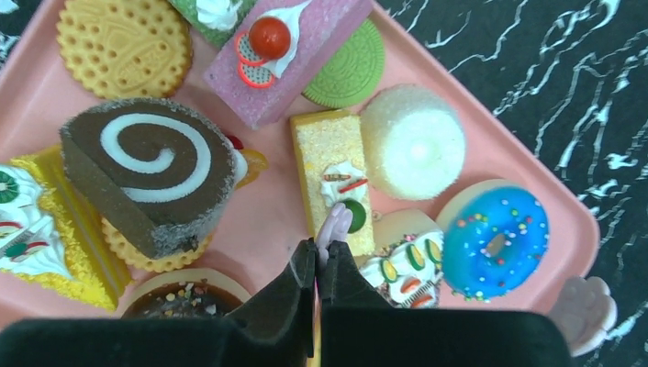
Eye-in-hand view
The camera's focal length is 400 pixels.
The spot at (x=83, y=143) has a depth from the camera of 0.14 m.
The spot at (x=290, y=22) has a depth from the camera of 0.14 m.
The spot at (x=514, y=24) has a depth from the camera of 0.20 m.
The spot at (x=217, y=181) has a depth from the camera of 0.15 m.
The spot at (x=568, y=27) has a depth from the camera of 0.21 m.
